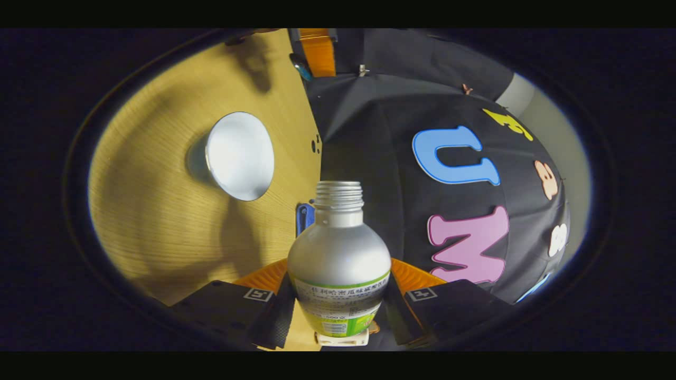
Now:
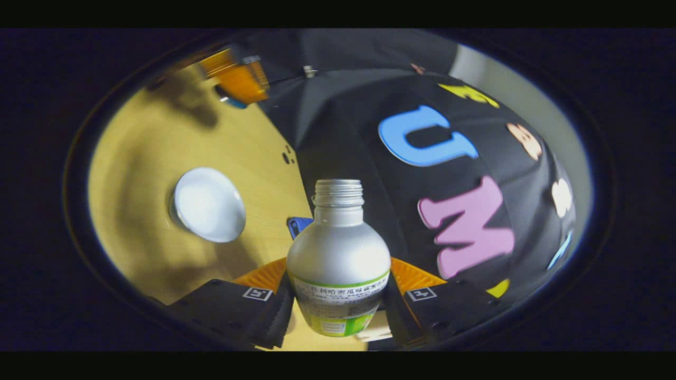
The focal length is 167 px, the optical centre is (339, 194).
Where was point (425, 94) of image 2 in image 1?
[467, 115]
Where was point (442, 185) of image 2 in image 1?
[457, 206]
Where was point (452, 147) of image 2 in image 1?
[478, 171]
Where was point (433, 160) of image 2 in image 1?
[456, 179]
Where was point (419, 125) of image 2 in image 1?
[452, 143]
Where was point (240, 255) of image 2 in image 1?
[243, 228]
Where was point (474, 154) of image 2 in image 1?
[496, 182]
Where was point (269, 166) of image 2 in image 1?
[298, 148]
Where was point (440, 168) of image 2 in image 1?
[460, 190]
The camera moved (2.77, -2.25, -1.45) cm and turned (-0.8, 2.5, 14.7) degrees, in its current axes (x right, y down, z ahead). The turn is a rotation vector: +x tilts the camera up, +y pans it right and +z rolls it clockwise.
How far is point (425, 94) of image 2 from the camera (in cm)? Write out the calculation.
Match in image 1: (467, 115)
Lens distortion: too large to triangulate
Estimated depth ≈ 48.9 cm
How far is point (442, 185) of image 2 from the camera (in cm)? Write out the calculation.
Match in image 1: (457, 206)
Lens distortion: too large to triangulate
Estimated depth ≈ 48.1 cm
